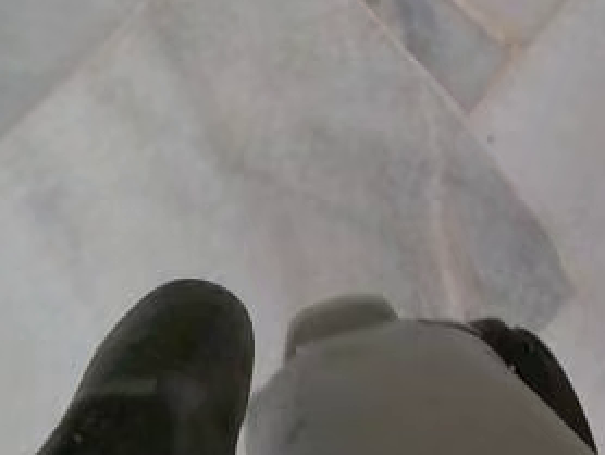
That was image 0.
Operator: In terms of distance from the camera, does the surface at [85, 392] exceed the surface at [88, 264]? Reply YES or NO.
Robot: NO
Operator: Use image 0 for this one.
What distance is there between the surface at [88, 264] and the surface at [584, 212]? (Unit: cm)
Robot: approx. 30.6 cm
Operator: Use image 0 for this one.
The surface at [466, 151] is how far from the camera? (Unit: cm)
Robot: approx. 55.7 cm
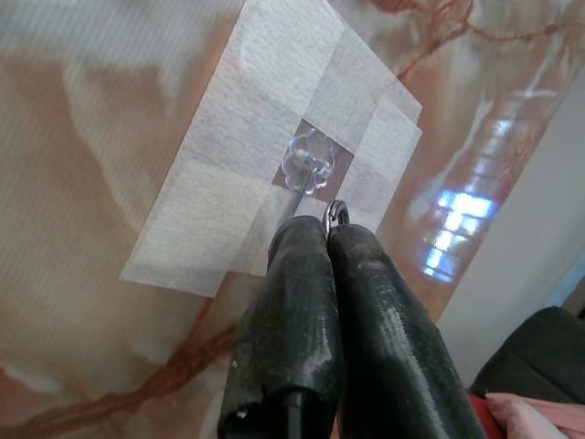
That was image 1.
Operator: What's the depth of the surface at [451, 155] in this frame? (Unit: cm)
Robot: approx. 19.2 cm
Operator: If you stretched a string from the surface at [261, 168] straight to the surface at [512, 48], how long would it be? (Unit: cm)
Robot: approx. 15.6 cm
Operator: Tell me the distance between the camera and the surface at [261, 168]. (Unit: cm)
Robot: approx. 12.2 cm
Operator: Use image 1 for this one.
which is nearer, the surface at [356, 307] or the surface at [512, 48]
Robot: the surface at [356, 307]
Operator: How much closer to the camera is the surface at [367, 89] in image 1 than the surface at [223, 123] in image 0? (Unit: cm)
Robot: 42.4 cm
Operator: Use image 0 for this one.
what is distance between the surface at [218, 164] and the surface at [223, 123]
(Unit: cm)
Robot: approx. 2.6 cm
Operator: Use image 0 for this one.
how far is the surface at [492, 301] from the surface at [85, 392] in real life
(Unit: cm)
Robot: approx. 48.3 cm
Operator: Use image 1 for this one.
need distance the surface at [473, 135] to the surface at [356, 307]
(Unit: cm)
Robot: approx. 17.1 cm
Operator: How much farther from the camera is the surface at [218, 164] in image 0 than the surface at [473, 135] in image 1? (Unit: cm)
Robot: 36.2 cm
